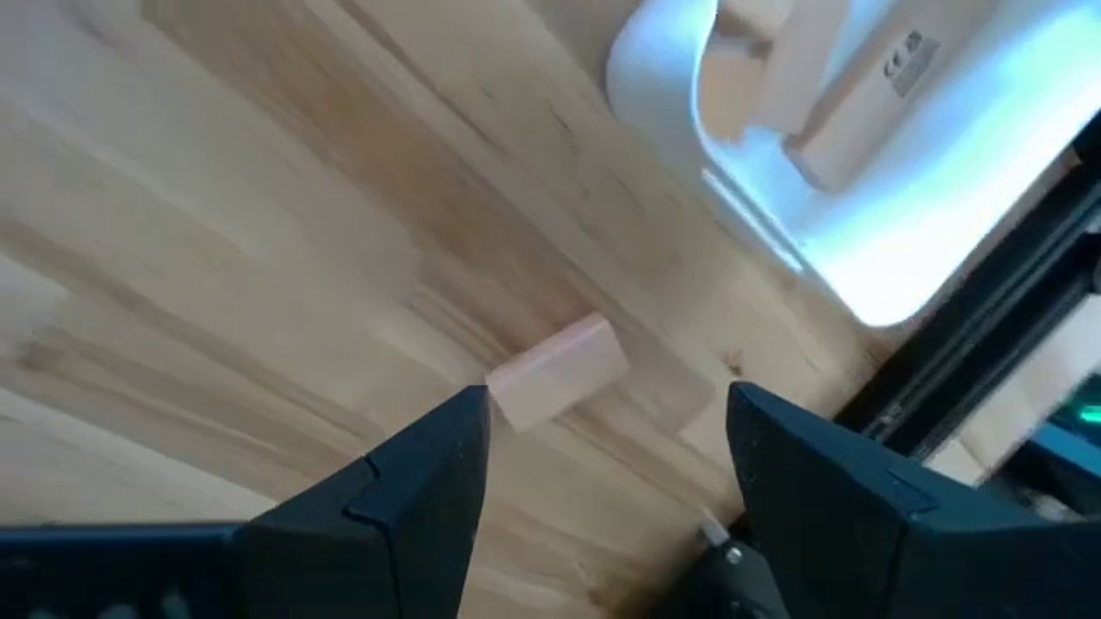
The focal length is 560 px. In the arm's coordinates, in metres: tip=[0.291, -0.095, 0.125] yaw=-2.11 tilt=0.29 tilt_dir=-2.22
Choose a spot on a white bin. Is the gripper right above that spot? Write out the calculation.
White bin: pixel (861, 189)
Going straight down, the gripper lands at: (492, 233)
Offset right in the image ≈ 0.168 m
Offset up in the image ≈ 0.014 m
Image right, in the arm's axes = (cos(yaw), sin(yaw)) = (cos(-2.11), sin(-2.11)) = (-0.513, -0.858)
Image up, in the arm's axes = (-sin(yaw), cos(yaw)) = (0.858, -0.513)
Move = offset right × image right + offset up × image up = 0.168 × (-0.513, -0.858) + 0.014 × (0.858, -0.513) = (-0.074, -0.151) m
Target = tip + move = (0.291, -0.095) + (-0.074, -0.151) = (0.217, -0.246) m
Length of the move = √((-0.074)² + (-0.151)²) = 0.168 m
Lined up (within 0.02 m)? 0.168 ≥ 0.02, so no
